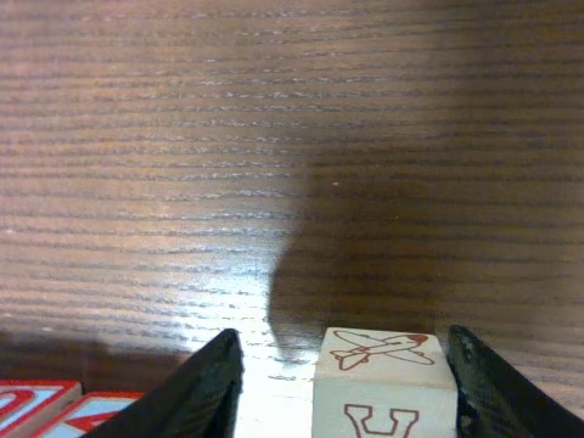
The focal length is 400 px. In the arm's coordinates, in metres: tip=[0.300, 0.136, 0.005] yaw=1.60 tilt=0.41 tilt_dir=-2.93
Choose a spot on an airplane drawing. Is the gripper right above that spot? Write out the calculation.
Airplane drawing: at (396, 347)
Going straight down, the gripper lands at: (336, 362)
Offset right in the image ≈ 0.014 m
Offset up in the image ≈ 0.002 m
Image right, in the arm's axes = (cos(yaw), sin(yaw)) = (cos(1.60), sin(1.60)) = (-0.029, 1.000)
Image up, in the arm's axes = (-sin(yaw), cos(yaw)) = (-1.000, -0.029)
Move = offset right * image right + offset up * image up = 0.014 * (-0.029, 1.000) + 0.002 * (-1.000, -0.029) = (-0.002, 0.014) m
Target = tip + move = (0.300, 0.136) + (-0.002, 0.014) = (0.298, 0.150) m
Distance to move = sqrt((-0.002)^2 + 0.014^2) = 0.014 m
Lined up (within 0.02 m)? 0.014 < 0.02, so yes
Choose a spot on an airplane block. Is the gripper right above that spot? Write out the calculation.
Airplane block: at (99, 405)
Going straight down, the gripper lands at: (336, 362)
Offset right in the image ≈ -0.069 m
Offset up in the image ≈ -0.019 m
Image right, in the arm's axes = (cos(yaw), sin(yaw)) = (cos(1.60), sin(1.60)) = (-0.029, 1.000)
Image up, in the arm's axes = (-sin(yaw), cos(yaw)) = (-1.000, -0.029)
Move = offset right * image right + offset up * image up = -0.069 * (-0.029, 1.000) + (-0.019) * (-1.000, -0.029) = (0.021, -0.068) m
Target = tip + move = (0.300, 0.136) + (0.021, -0.068) = (0.321, 0.068) m
Distance to move = sqrt(0.021^2 + (-0.068)^2) = 0.071 m
Lined up (within 0.02 m)? 0.071 >= 0.02, so no
